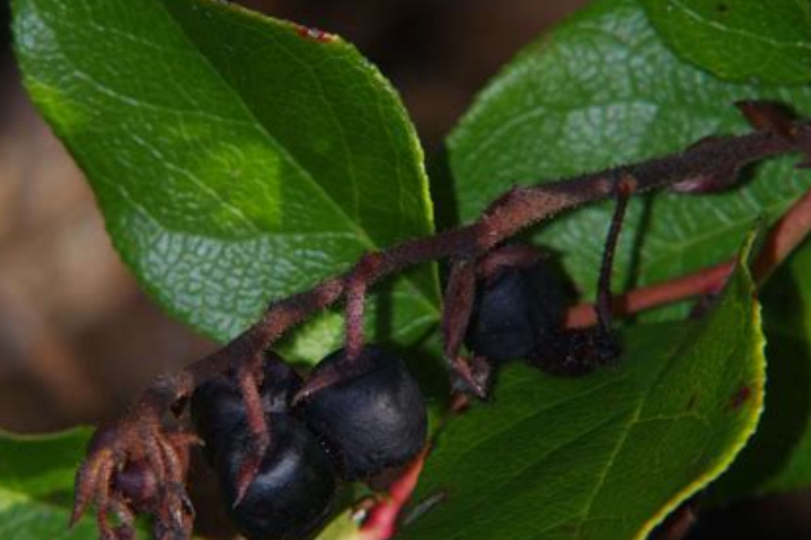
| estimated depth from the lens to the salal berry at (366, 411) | 18.7 centimetres. |
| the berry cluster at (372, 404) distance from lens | 18.7 centimetres. |
